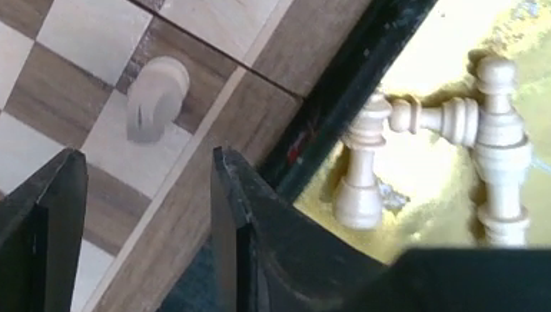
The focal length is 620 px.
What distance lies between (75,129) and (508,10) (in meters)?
0.148

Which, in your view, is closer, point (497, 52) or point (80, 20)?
point (80, 20)

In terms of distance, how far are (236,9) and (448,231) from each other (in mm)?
117

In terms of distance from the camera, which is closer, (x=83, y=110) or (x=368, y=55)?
(x=368, y=55)

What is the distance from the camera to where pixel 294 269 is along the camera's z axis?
0.078 meters

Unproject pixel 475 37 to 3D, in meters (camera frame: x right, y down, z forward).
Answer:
(0.065, -0.039, 0.213)

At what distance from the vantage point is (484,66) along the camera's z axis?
0.208m

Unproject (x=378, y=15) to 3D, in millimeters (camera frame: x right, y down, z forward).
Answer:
(30, -42, 185)

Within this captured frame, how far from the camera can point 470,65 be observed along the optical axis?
217mm

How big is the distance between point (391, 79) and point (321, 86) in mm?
33

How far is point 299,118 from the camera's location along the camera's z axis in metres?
0.202

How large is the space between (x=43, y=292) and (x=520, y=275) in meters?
0.086

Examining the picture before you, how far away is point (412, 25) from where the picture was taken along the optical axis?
0.541ft

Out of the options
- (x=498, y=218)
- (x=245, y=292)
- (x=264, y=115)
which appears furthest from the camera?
(x=498, y=218)

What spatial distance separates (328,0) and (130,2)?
0.061 m

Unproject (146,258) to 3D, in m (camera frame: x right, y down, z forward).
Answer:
(-0.048, 0.037, 0.228)

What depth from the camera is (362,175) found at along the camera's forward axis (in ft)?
0.723

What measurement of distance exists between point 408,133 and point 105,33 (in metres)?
0.111

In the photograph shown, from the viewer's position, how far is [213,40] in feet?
0.632

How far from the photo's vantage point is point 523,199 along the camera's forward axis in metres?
0.238

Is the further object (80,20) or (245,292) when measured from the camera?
(80,20)

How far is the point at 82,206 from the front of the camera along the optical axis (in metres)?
0.149

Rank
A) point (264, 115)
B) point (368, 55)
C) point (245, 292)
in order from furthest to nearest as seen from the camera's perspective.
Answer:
point (264, 115) → point (368, 55) → point (245, 292)
